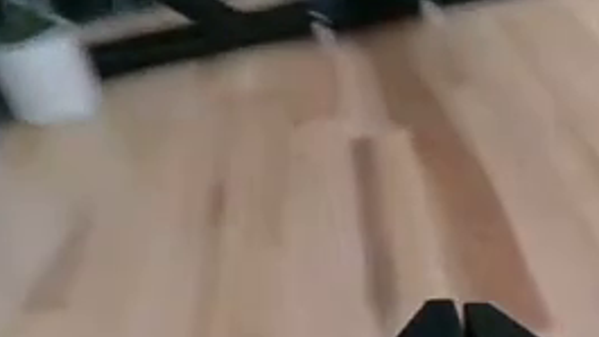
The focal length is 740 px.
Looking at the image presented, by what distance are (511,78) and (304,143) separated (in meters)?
0.175

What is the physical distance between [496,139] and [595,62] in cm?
13.4

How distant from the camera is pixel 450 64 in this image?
0.619 m

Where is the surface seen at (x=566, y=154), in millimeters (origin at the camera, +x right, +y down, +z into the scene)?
(176, -9, 465)

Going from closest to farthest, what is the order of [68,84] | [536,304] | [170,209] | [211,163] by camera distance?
[536,304] → [170,209] → [211,163] → [68,84]

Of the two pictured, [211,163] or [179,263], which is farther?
[211,163]

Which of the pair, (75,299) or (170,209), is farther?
(170,209)

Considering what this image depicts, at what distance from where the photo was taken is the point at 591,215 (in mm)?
408

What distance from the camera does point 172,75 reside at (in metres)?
0.736

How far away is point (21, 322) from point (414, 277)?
0.236m

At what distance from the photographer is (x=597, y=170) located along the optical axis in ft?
1.451

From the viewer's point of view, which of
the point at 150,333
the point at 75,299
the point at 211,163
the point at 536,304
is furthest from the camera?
the point at 211,163

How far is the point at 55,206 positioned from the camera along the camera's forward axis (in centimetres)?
56.5

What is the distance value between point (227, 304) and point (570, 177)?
22.3 centimetres

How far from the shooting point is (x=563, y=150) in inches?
18.52

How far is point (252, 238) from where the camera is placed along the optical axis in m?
0.471

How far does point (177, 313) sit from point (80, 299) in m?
0.072

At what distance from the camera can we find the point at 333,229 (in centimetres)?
45.9

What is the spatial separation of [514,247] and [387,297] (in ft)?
0.255

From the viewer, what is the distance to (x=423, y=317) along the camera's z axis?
9.5cm

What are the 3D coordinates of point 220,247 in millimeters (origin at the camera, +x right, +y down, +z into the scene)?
(-48, 50, 472)

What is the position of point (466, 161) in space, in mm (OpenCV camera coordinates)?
(114, -4, 488)

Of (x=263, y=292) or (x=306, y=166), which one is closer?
(x=263, y=292)
